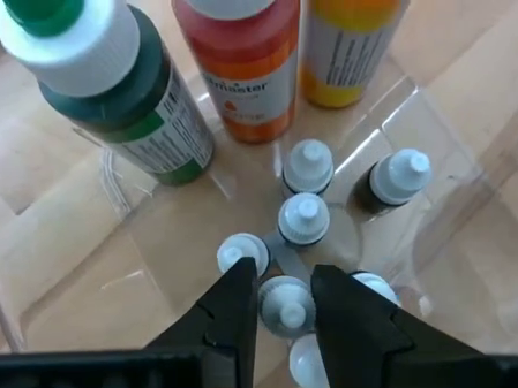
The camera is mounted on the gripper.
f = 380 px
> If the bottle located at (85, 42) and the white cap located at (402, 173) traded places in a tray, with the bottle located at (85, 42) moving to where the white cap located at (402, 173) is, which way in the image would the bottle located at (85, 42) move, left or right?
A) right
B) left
A) right
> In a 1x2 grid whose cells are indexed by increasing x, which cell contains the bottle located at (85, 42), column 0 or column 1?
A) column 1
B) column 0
B) column 0
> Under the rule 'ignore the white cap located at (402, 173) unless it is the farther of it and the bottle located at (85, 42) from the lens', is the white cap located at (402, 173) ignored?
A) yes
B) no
B) no
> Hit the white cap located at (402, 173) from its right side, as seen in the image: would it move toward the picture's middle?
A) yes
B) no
A) yes
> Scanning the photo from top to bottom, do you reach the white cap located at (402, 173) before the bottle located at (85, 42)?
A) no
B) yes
A) no
